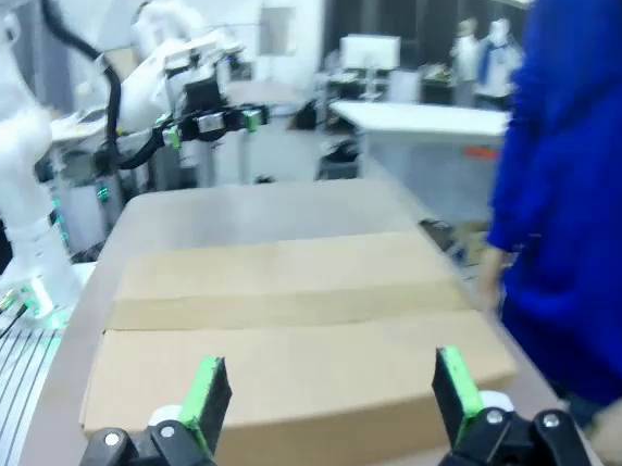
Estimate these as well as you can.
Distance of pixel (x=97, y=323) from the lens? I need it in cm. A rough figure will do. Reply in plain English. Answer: Somewhere near 51 cm.
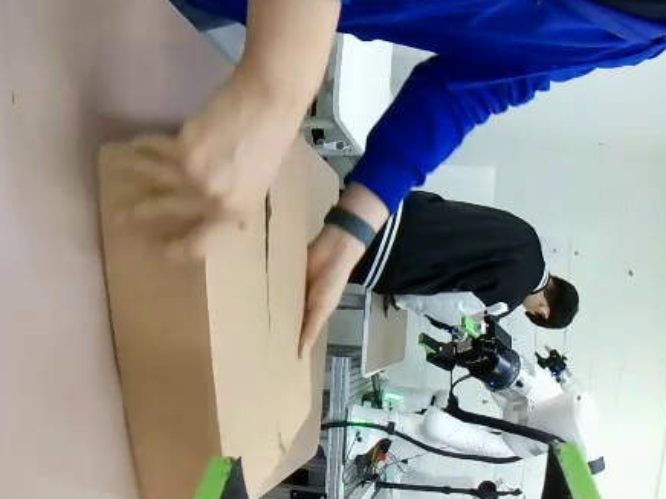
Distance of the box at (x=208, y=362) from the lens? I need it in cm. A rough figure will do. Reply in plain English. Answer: Somewhere near 44 cm.
